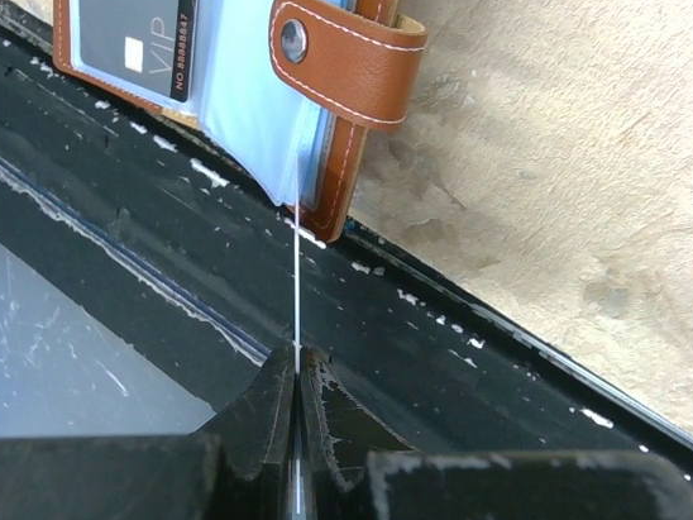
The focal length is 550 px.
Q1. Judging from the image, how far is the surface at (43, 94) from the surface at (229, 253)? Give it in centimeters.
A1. 11.2 cm

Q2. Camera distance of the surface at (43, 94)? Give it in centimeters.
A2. 23.1 cm

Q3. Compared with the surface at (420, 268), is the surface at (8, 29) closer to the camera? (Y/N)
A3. N

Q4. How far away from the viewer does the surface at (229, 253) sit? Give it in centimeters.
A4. 21.8 cm

